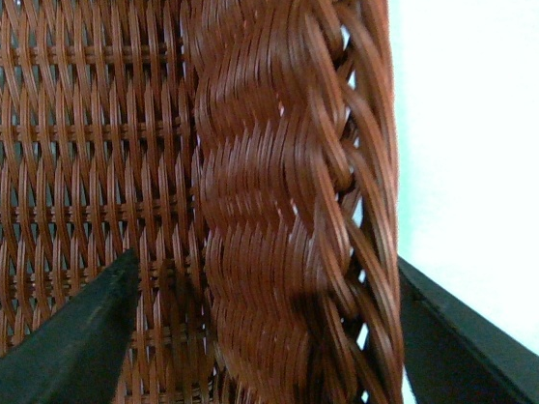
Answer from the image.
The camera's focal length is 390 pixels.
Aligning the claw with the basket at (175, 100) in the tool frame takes 2.7 centimetres left and 2.6 centimetres up.
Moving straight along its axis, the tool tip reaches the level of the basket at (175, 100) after 5.2 centimetres.
